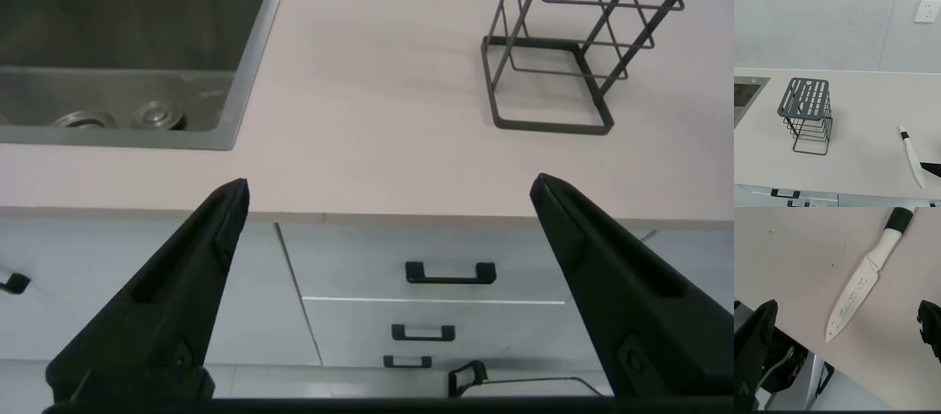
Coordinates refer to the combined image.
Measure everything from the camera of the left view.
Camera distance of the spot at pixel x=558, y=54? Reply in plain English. About 49.7 centimeters from the camera.
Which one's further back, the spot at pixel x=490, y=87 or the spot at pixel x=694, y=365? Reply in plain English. The farther one is the spot at pixel x=490, y=87.
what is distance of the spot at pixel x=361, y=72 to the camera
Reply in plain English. The depth is 45.7 centimeters.
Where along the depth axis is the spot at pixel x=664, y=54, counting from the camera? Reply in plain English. Approximately 50.8 centimeters.
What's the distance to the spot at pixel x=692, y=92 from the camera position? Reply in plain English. Estimated at 45.2 centimeters.
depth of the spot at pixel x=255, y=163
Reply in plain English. About 36.0 centimeters from the camera.
